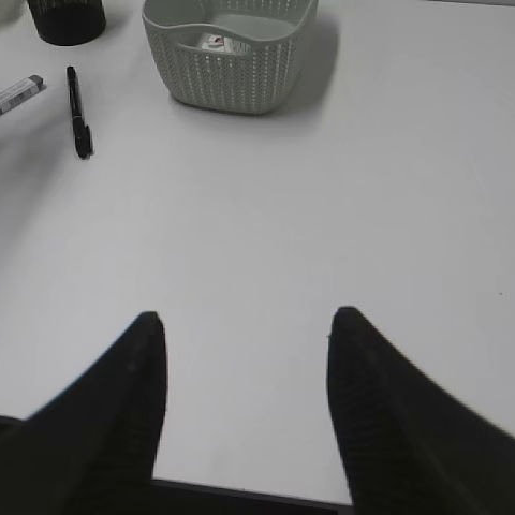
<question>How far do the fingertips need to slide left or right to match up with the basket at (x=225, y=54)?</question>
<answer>left by 0.5 inches</answer>
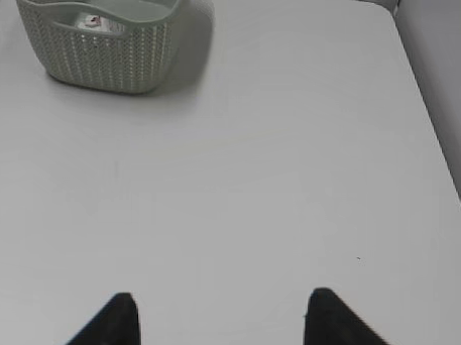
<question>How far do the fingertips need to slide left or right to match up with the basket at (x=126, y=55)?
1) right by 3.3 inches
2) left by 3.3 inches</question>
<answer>2</answer>
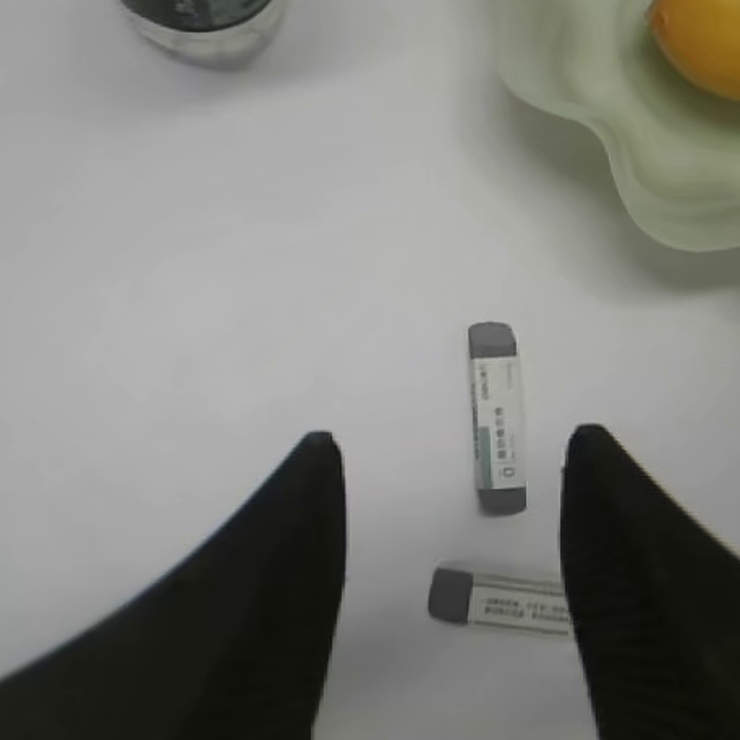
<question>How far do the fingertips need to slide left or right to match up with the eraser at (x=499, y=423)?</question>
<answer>right by 0.6 inches</answer>
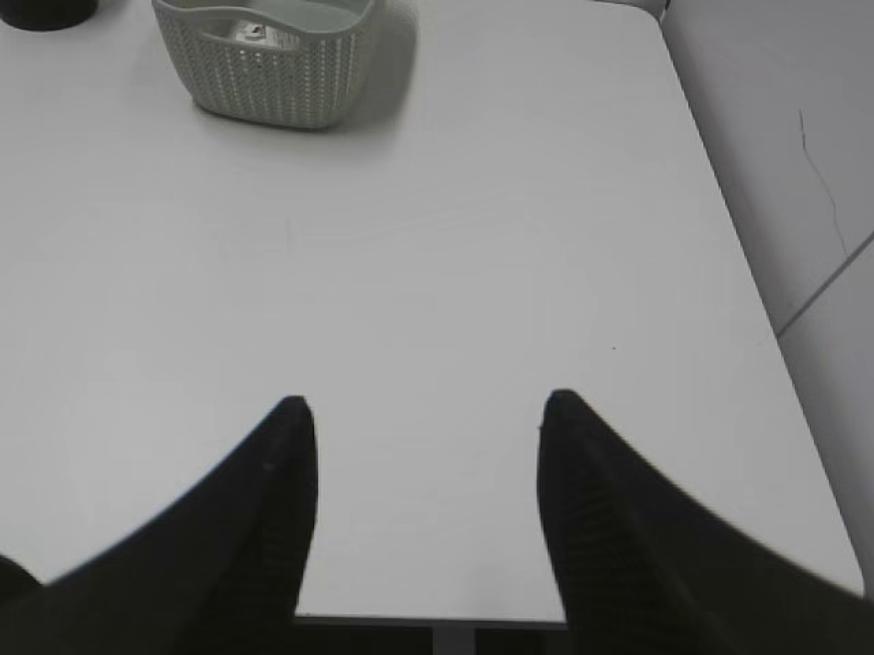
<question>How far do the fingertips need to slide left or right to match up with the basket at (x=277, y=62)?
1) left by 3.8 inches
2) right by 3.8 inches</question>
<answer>1</answer>
